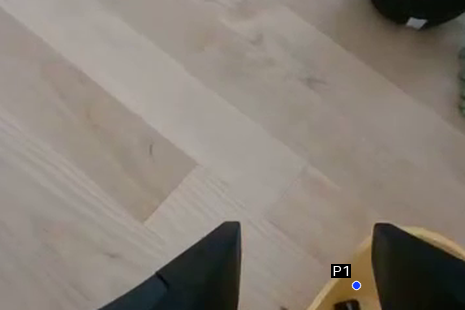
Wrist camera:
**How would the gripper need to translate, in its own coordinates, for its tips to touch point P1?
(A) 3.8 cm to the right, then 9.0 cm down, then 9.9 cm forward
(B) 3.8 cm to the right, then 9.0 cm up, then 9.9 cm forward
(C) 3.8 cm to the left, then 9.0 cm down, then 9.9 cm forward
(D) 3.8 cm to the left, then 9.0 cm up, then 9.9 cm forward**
A

